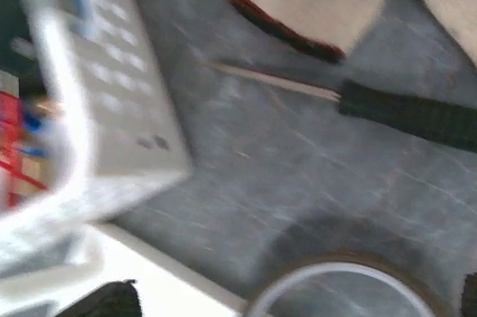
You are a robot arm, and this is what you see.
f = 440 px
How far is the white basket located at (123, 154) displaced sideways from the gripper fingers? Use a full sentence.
The arm's lateral step to align the jaws with the white basket located at (123, 154) is 6.4 centimetres left.
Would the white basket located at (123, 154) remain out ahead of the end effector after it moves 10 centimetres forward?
No
